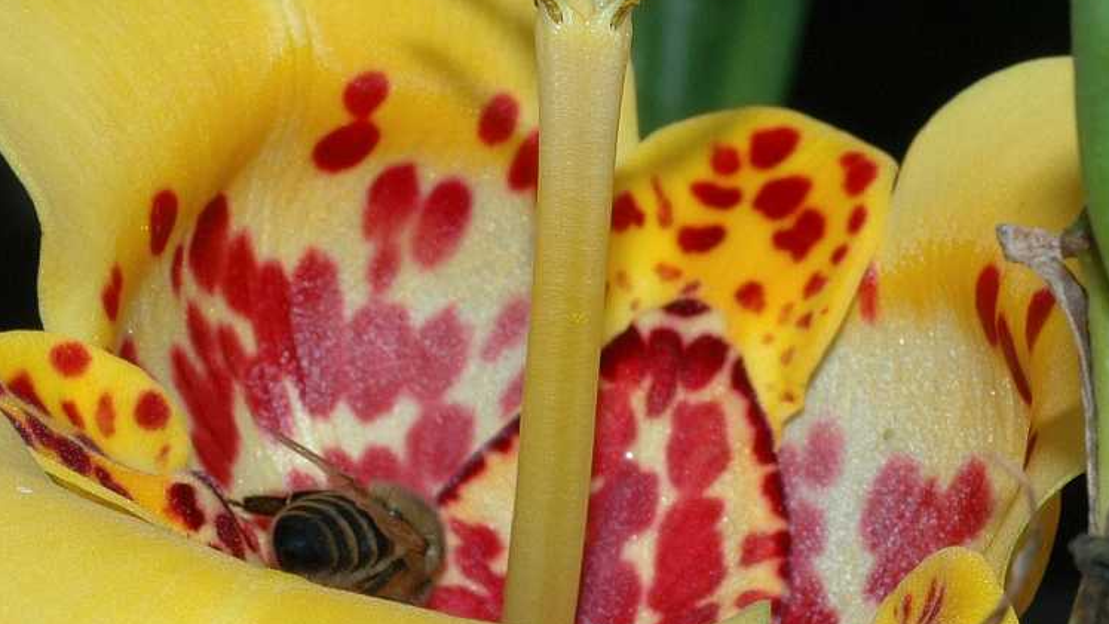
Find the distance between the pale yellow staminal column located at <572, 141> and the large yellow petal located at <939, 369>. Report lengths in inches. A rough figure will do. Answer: 1 in
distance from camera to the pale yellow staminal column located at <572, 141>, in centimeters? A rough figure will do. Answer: 19 cm
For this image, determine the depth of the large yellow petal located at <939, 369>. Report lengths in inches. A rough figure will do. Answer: 8 in
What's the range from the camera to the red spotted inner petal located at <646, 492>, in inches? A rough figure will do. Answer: 9 in
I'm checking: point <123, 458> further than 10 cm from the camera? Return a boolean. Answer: True
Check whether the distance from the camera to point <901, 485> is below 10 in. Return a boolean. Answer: True
